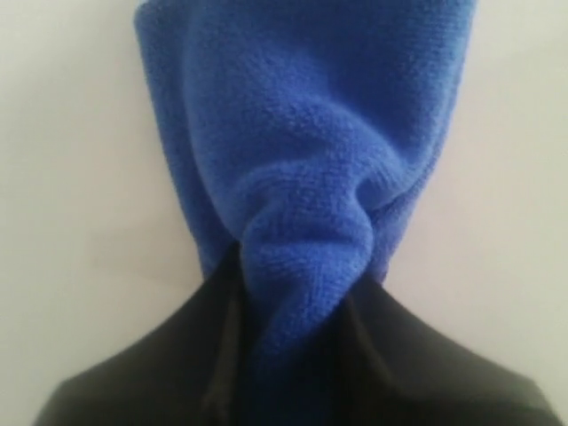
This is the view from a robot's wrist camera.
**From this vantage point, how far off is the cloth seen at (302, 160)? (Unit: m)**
0.105 m

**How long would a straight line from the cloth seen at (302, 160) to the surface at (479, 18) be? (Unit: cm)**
8.0 cm

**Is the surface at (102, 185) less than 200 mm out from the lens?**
yes

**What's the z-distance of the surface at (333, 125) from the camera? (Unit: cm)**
10.6 cm

